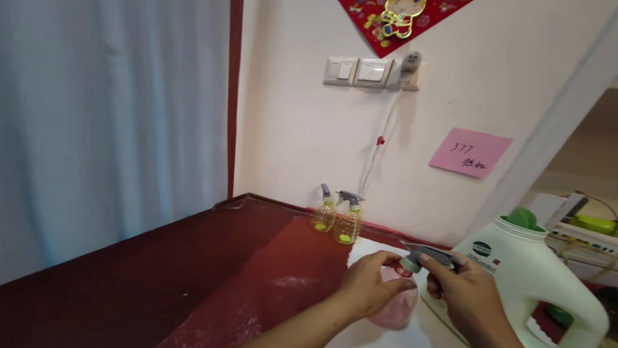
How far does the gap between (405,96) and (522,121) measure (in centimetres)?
28.1

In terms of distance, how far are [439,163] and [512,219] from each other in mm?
267

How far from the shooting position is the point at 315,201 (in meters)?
0.672

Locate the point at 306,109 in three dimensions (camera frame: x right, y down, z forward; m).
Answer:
(-0.005, -0.260, 0.581)

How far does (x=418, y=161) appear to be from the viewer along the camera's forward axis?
50.9cm

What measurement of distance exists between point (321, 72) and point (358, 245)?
638 mm

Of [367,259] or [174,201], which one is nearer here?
[367,259]

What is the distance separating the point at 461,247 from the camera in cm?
30.3

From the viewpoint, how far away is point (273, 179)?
2.349 feet

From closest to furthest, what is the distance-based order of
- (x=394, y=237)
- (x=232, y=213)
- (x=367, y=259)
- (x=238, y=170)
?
(x=367, y=259) < (x=394, y=237) < (x=232, y=213) < (x=238, y=170)

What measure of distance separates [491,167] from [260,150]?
27.41 inches

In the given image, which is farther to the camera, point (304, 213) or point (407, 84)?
point (304, 213)

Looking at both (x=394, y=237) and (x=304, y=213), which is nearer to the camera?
(x=394, y=237)

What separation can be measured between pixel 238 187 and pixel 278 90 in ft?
1.625

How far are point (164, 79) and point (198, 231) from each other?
18.25 inches

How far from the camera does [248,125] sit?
26.59 inches

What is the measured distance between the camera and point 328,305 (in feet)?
0.753

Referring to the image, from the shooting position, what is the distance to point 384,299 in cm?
23.5

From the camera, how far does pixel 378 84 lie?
49.0 centimetres

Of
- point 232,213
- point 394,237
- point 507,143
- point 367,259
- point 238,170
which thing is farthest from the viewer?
point 238,170

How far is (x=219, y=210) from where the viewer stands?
639 millimetres

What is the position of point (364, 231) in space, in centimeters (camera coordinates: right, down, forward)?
(18.2, 25.0, 59.1)

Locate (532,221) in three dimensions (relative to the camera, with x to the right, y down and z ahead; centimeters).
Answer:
(32.9, 9.3, 24.9)
